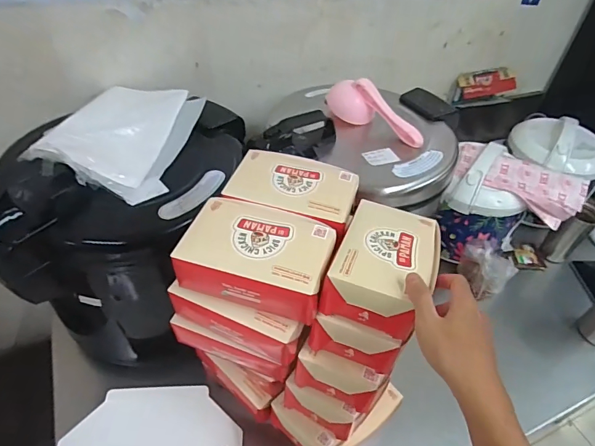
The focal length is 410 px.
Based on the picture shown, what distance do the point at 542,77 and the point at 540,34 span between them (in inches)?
6.18

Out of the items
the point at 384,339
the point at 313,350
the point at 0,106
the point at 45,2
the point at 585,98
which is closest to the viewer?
the point at 384,339

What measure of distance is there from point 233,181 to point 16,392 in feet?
2.907

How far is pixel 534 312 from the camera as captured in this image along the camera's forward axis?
0.968m

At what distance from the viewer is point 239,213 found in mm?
532

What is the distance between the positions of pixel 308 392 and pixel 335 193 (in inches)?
11.29

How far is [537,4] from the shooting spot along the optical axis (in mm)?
1073

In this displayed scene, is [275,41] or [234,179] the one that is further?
[275,41]

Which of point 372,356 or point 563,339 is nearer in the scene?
point 372,356

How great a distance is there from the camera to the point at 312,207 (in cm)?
55.4

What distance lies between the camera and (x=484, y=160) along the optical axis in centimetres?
90.4

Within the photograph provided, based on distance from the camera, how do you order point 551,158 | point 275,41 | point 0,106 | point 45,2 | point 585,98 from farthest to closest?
1. point 585,98
2. point 551,158
3. point 275,41
4. point 0,106
5. point 45,2

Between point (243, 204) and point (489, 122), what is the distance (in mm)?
1114

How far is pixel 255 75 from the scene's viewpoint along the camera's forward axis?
910 millimetres

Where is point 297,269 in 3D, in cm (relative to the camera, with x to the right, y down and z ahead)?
(0.1, 5.4, 46.9)

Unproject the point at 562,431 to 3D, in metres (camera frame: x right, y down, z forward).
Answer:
(1.023, 0.807, 1.486)

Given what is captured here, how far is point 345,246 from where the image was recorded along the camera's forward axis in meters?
0.499

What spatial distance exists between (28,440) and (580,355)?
1.317m

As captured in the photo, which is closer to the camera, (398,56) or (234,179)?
(234,179)

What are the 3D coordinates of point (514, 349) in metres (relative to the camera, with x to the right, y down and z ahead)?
(0.512, 0.299, 0.925)

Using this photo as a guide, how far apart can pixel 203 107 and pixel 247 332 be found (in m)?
0.447

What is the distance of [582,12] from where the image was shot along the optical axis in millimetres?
1140

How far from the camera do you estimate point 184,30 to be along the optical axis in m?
0.803
